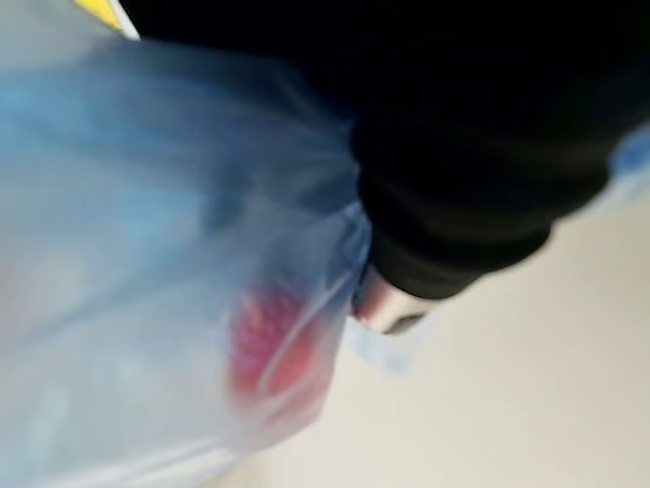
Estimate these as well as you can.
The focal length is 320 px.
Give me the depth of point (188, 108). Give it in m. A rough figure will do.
0.10m
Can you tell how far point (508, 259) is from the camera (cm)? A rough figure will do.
10cm
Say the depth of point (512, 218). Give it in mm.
73mm
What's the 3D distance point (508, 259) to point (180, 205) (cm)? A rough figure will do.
13cm
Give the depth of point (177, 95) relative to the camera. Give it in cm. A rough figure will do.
10cm
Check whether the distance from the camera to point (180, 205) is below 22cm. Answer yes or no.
yes
